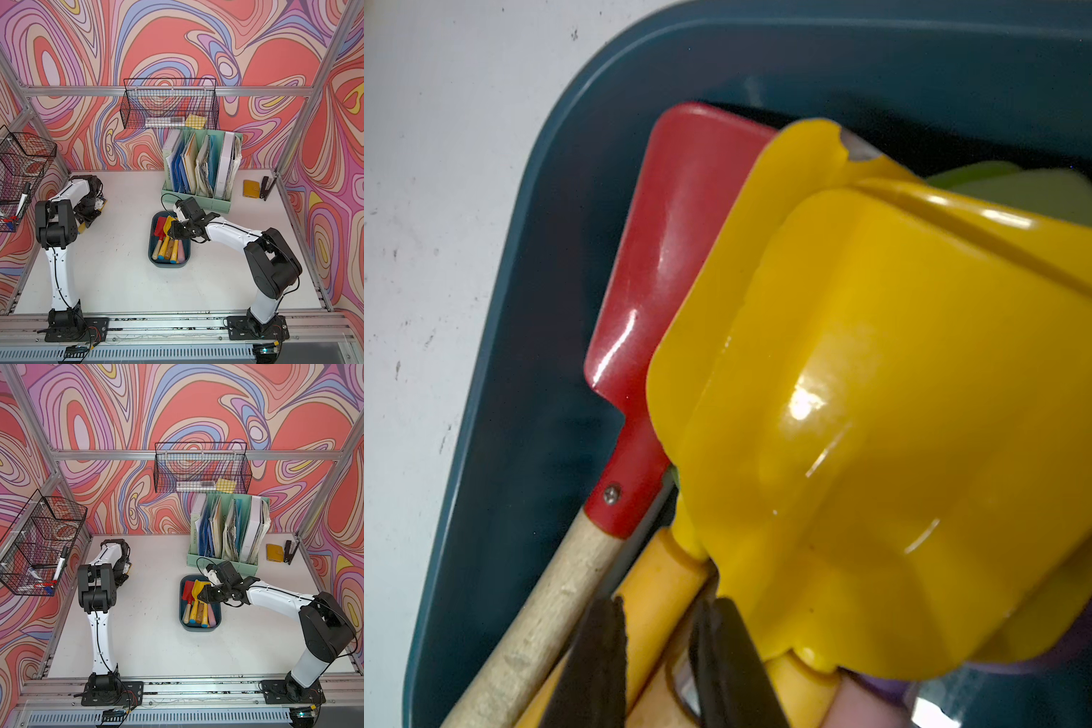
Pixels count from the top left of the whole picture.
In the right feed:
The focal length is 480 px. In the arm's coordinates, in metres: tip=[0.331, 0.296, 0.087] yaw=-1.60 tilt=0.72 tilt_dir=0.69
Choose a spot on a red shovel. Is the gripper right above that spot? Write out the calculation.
Red shovel: at (661, 260)
Where the gripper would land: (731, 578)
Gap right in the image ≈ -0.024 m
Gap up in the image ≈ 0.078 m
Image right, in the arm's axes = (cos(yaw), sin(yaw)) = (cos(-1.60), sin(-1.60)) = (-0.029, -1.000)
Image up, in the arm's axes = (-sin(yaw), cos(yaw)) = (1.000, -0.029)
Move = gap right × image right + gap up × image up = -0.024 × (-0.029, -1.000) + 0.078 × (1.000, -0.029) = (0.079, 0.022) m
New position = tip + move = (0.331, 0.296) + (0.079, 0.022) = (0.410, 0.318) m
Length of the move = √(0.079² + 0.022²) = 0.082 m
Lined up (within 0.02 m)? 0.082 ≥ 0.02, so no
